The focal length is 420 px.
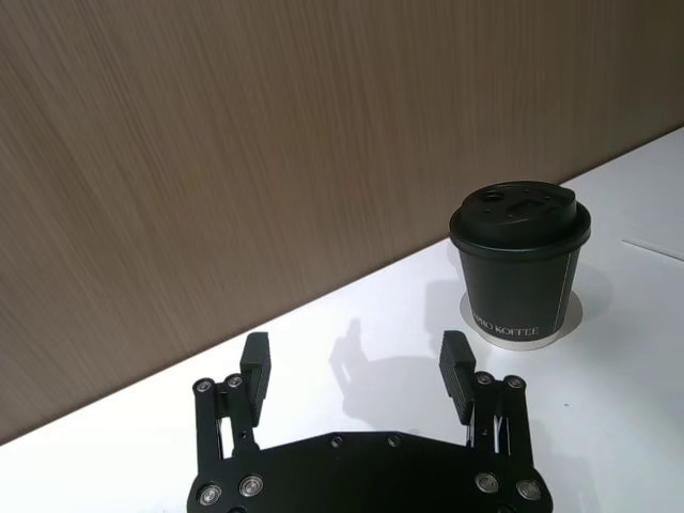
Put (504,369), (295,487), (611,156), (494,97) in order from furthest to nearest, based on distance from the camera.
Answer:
(611,156)
(494,97)
(504,369)
(295,487)

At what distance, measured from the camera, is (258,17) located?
0.306 metres

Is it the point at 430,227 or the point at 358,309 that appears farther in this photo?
the point at 430,227

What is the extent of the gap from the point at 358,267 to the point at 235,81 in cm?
21.0

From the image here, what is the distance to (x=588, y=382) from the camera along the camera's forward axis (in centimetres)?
27.2

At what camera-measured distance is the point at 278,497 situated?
0.350ft

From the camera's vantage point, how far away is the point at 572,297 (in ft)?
1.123

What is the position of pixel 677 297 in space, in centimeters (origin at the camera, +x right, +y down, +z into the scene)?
(25.7, 3.0, 31.8)

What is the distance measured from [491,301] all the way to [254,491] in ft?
0.734

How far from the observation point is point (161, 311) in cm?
35.6

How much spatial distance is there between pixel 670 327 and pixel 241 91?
1.174 feet

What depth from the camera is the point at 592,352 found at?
0.291m

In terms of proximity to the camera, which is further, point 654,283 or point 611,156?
point 611,156

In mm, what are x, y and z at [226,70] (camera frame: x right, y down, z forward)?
(-85, -139, 309)

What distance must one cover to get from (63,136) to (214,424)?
24.0 cm

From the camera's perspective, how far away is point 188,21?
28.7 centimetres

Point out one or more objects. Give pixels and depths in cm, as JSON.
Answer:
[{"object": "straw", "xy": [653, 249], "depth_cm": 37.5}]

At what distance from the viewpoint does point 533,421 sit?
0.835 feet
